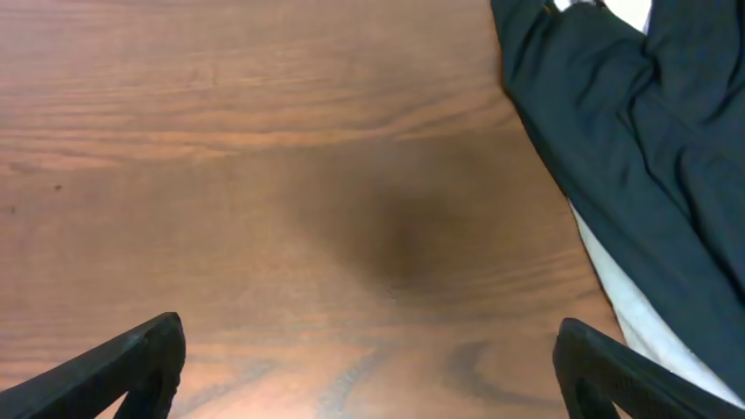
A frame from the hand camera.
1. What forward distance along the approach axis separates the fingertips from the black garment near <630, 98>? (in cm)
Estimated 26.0 centimetres.
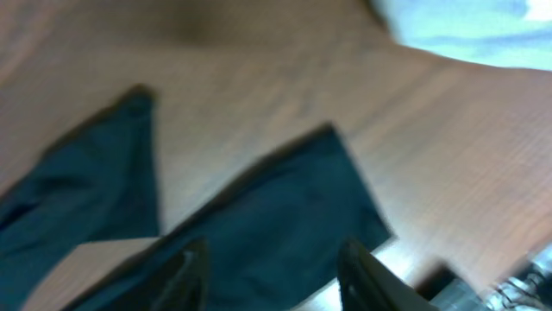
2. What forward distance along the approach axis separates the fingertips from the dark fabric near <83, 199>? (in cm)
Estimated 11.8 centimetres.
